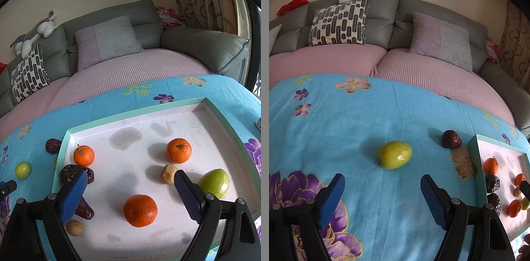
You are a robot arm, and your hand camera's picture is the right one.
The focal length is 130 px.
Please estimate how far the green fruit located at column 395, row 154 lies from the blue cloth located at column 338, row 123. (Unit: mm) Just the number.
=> 118
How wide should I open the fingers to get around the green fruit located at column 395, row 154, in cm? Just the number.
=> 4.9
